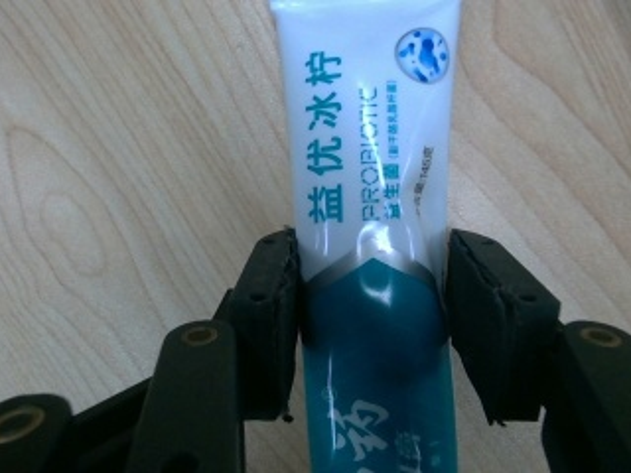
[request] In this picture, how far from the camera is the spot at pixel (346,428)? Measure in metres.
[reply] 0.091
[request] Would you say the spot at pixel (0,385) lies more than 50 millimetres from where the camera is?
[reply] yes
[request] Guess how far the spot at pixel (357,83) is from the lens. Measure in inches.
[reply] 3.0
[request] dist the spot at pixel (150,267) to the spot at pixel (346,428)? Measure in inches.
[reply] 2.5
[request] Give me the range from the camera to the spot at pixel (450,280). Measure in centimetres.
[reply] 8.6
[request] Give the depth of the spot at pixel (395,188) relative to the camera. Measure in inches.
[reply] 3.1
